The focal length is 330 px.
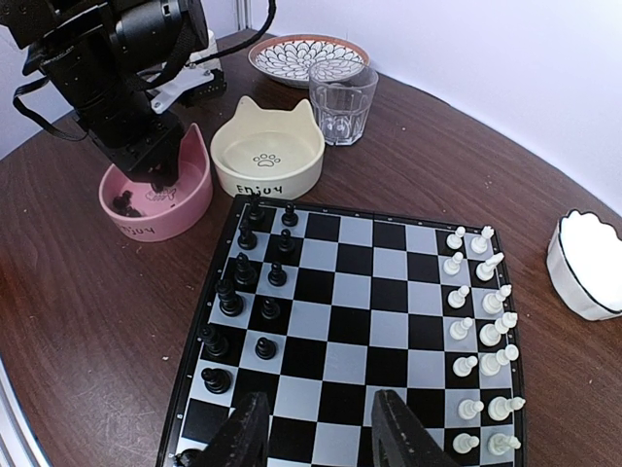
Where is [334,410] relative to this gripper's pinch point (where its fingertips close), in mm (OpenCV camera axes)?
(12, 74, 121)

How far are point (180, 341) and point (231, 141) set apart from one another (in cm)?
24.2

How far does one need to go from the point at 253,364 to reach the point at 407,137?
0.354m

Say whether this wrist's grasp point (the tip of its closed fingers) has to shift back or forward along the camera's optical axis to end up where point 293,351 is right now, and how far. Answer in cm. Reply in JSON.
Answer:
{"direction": "forward", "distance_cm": 14.7}

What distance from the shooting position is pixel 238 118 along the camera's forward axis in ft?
1.240

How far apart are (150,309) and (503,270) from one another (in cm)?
34.0

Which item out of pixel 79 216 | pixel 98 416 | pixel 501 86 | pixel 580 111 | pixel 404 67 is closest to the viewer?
pixel 98 416

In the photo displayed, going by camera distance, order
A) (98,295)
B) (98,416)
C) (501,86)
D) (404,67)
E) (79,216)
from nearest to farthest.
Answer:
(98,416)
(98,295)
(79,216)
(501,86)
(404,67)

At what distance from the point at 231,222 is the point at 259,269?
62mm

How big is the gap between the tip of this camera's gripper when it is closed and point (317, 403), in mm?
142

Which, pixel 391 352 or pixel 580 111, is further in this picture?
pixel 580 111

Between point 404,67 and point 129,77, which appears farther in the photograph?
point 404,67

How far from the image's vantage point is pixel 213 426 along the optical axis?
0.656 feet

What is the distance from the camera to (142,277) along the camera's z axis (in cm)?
28.6

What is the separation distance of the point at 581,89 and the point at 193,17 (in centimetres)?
51.7

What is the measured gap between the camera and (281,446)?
19.5 cm

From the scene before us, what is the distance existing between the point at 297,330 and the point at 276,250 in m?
0.078

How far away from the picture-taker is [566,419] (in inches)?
8.32

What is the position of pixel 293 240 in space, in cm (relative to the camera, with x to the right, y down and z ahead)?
(-2.0, 0.9, 30.2)

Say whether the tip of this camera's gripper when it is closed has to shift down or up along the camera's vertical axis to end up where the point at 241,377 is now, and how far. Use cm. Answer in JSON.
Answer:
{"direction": "down", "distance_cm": 5.4}

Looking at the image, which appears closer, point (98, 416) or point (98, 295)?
point (98, 416)

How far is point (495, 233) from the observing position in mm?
322

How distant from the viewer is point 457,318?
261 mm

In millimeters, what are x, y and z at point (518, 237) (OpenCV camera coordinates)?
(239, 8, 339)

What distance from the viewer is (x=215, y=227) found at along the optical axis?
32.6cm

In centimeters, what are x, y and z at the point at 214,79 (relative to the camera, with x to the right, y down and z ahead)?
(-10.0, -15.0, 29.2)

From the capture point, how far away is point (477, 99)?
1.611 feet
